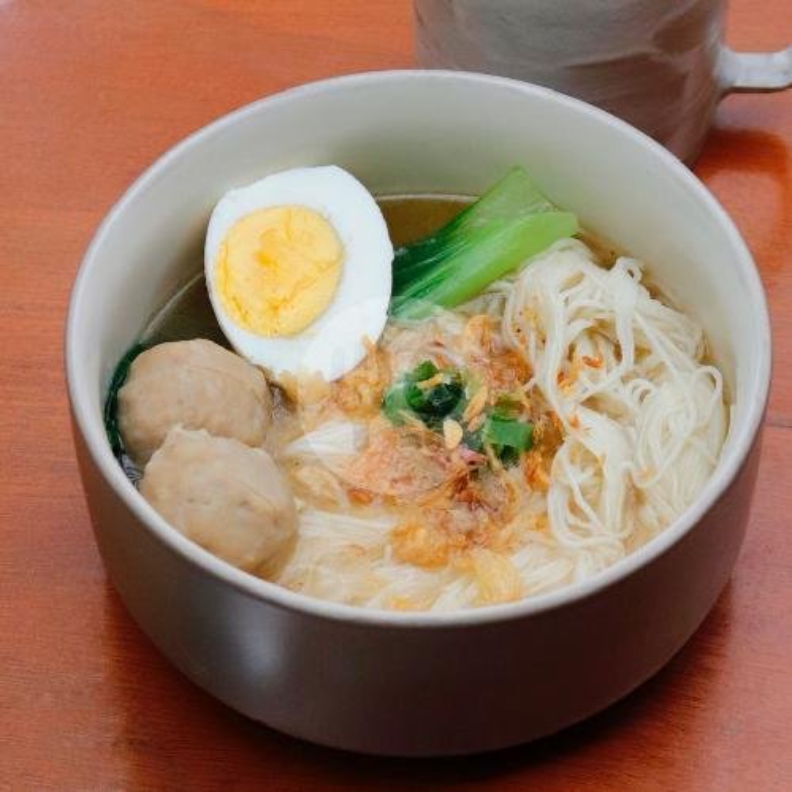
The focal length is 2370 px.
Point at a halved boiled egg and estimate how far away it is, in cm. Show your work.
Location: (300, 271)
Endpoints: (292, 170), (309, 371)
Size in the image = sqrt((309 - 292)^2 + (371 - 170)^2) = 202 px
Real size: about 5.4 cm
Distance = focal length * real size / size in the image = 2370 * 5.4 / 202 = 63.4 cm
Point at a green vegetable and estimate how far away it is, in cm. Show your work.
Location: (475, 247)
Endpoints: (390, 308), (548, 201)
Size in the image = sqrt((548 - 390)^2 + (308 - 201)^2) = 191 px
Real size: about 5.2 cm
Distance = focal length * real size / size in the image = 2370 * 5.2 / 191 = 64.5 cm
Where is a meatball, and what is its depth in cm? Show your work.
Location: (222, 498)
Endpoints: (156, 452), (290, 545)
Size in the image = sqrt((290 - 156)^2 + (545 - 452)^2) = 163 px
Real size: about 3.8 cm
Distance = focal length * real size / size in the image = 2370 * 3.8 / 163 = 55.3 cm
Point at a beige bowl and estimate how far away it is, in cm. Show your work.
Location: (380, 647)
Endpoints: (399, 751), (442, 72)
Size in the image = sqrt((442 - 399)^2 + (751 - 72)^2) = 680 px
Real size: about 15.4 cm
Distance = focal length * real size / size in the image = 2370 * 15.4 / 680 = 53.7 cm
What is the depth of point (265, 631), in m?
0.511
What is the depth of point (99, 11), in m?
0.754
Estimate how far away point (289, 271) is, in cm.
63.1
